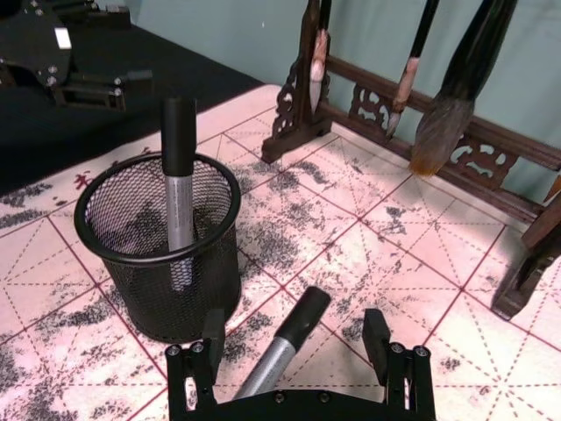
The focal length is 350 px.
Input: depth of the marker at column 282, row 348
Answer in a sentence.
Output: I'd say 8.6 inches.
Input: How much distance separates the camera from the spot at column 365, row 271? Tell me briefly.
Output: About 11.0 inches from the camera.
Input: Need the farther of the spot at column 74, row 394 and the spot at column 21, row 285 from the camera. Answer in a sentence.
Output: I'd go with the spot at column 21, row 285.
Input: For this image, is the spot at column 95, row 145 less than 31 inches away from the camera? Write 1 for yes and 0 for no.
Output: 1
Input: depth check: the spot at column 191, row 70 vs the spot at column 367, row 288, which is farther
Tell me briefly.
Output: Farther: the spot at column 191, row 70
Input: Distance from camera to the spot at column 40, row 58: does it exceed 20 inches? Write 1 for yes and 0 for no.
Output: 0
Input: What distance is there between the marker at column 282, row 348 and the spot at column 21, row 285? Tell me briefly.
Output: Somewhere around 7.8 inches.
